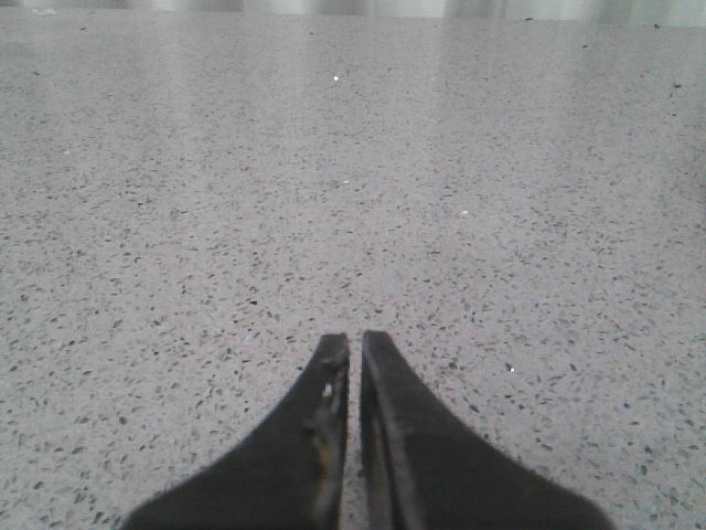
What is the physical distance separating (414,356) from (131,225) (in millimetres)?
141

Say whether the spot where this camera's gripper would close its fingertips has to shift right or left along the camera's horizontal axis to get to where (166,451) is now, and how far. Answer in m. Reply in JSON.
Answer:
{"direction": "left", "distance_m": 0.051}

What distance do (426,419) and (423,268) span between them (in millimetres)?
141

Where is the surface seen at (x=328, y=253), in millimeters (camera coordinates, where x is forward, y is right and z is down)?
(225, -11, 4)

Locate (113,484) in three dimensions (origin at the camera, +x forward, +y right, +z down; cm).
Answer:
(14.1, -6.2, 6.2)

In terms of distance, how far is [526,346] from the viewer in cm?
18.2

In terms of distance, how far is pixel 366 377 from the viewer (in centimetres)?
9.7

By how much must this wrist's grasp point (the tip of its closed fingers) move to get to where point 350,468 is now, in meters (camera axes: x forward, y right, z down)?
(0.032, -0.001, 0.028)

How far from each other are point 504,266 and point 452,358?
5.7cm

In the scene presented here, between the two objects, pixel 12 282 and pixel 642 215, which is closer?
pixel 12 282

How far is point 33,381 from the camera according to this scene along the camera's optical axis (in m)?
0.169

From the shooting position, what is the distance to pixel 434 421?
0.252 ft

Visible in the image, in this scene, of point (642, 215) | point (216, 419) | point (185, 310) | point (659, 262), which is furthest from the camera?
point (642, 215)

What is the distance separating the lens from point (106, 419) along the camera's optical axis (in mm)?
158

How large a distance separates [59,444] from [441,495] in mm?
133

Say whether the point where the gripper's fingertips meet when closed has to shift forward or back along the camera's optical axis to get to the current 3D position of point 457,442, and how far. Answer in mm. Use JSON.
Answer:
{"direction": "back", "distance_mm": 45}

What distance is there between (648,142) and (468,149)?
0.105 metres

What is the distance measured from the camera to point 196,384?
0.551 feet

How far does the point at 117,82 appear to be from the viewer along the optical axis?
0.402 meters

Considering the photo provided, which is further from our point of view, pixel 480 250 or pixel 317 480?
pixel 480 250

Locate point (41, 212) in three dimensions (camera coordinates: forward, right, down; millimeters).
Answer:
(250, -142, -14)

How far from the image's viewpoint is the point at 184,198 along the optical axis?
26.2 cm

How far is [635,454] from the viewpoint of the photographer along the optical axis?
0.150 meters

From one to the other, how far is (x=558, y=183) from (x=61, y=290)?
228mm

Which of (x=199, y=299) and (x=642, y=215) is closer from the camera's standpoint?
(x=199, y=299)

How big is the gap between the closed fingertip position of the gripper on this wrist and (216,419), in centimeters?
6.0

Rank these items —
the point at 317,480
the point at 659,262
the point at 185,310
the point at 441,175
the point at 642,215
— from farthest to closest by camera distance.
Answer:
the point at 441,175, the point at 642,215, the point at 659,262, the point at 185,310, the point at 317,480
